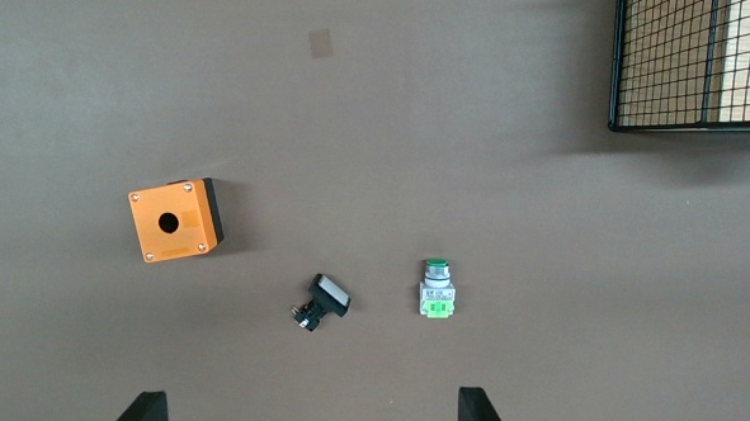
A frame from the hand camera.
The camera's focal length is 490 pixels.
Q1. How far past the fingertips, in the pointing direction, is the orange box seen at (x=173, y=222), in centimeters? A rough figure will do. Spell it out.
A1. Thirty-five centimetres

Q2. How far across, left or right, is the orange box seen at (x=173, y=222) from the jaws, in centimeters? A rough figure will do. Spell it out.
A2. Left: seventeen centimetres

